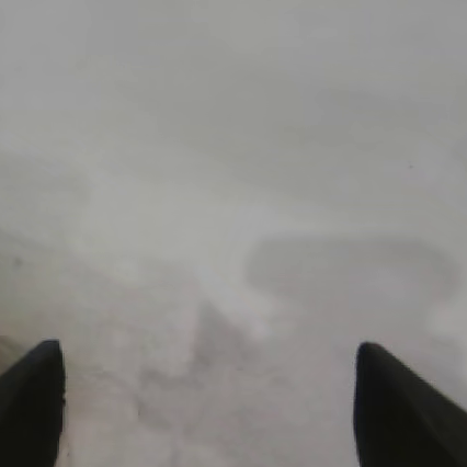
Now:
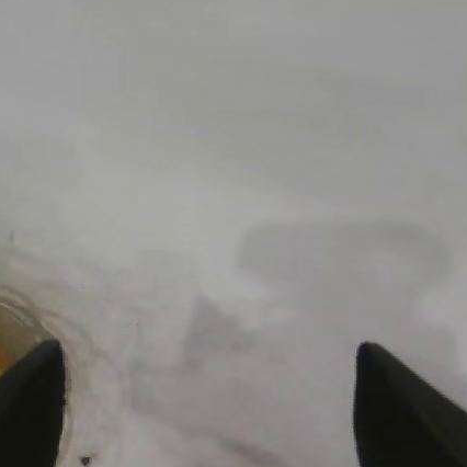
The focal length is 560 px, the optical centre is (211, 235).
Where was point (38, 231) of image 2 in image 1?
[44, 255]
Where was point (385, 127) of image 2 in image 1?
[385, 148]
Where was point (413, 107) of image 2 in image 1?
[413, 128]
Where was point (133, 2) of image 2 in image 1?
[135, 30]
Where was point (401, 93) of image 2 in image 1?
[400, 114]
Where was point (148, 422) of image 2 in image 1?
[154, 445]
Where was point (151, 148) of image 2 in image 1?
[155, 172]
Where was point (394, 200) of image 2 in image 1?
[395, 220]
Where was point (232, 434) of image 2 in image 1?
[239, 457]
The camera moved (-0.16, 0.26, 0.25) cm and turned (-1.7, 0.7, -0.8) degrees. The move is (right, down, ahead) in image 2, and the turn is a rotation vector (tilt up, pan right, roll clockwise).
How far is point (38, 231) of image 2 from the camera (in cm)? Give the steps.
In image 1: (44, 255)
Lens distortion: small
With the camera's turn undone = (44, 255) rotated by (1.7, -0.7, 0.8) degrees = (36, 236)
Shift in y = 236 − 231 = 5 px, too small to triangulate
Estimated depth ≈ 30.0 cm
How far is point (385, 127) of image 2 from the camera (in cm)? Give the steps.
In image 1: (385, 148)
Lens distortion: small
With the camera's turn undone = (385, 148) rotated by (1.7, -0.7, 0.8) degrees = (380, 134)
Shift in y = 134 − 127 = 7 px, too small to triangulate
Estimated depth ≈ 26.6 cm
